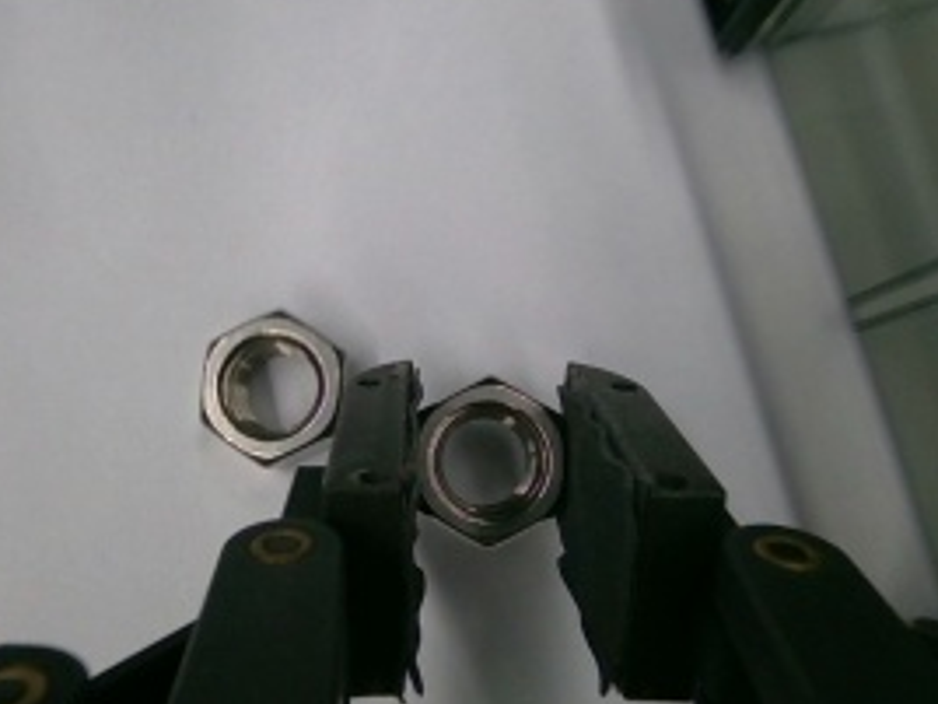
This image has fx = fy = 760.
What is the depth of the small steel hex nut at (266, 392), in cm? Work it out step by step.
Physical size ≈ 2.1 cm
Endpoints: (231, 445), (311, 326)
Size in the image = √((311 − 231)² + (445 − 326)²) = 143 px
Depth = focal length × physical size / size in the image = 760 × 2.1 / 143 = 11.2 cm
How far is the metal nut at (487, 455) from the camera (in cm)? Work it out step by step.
Physical size ≈ 1.8 cm
Endpoints: (456, 394), (524, 528)
Size in the image = √((524 − 456)² + (528 − 394)²) = 150 px
Depth = focal length × physical size / size in the image = 760 × 1.8 / 150 = 9.1 cm
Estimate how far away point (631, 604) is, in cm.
7.1
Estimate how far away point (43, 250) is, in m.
0.13
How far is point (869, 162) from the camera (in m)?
0.12
